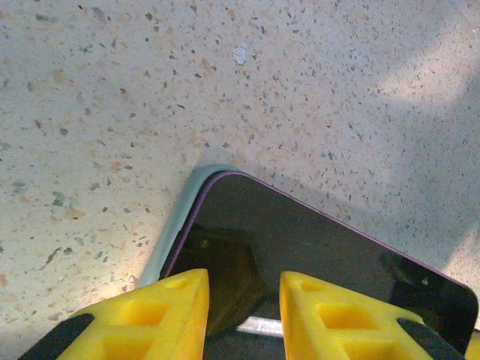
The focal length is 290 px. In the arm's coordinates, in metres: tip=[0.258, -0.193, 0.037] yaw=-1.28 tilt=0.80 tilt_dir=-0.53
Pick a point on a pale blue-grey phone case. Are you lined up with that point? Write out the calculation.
Pale blue-grey phone case: at (174, 221)
Where the gripper would land if lowered straight down: (213, 273)
Offset right in the picture ≈ -0.012 m
Offset up in the picture ≈ 0.018 m
Picture right, in the arm's axes = (cos(yaw), sin(yaw)) = (cos(-1.28), sin(-1.28)) = (0.287, -0.958)
Picture up, in the arm's axes = (-sin(yaw), cos(yaw)) = (0.958, 0.287)
Move = offset right * picture right + offset up * picture up = -0.012 * (0.287, -0.958) + 0.018 * (0.958, 0.287) = (0.014, 0.017) m
Target = tip + move = (0.258, -0.193) + (0.014, 0.017) = (0.272, -0.176) m
Length of the move = sqrt(0.014^2 + 0.017^2) = 0.022 m
Lined up (within 0.02 m)? 0.022 >= 0.02, so no
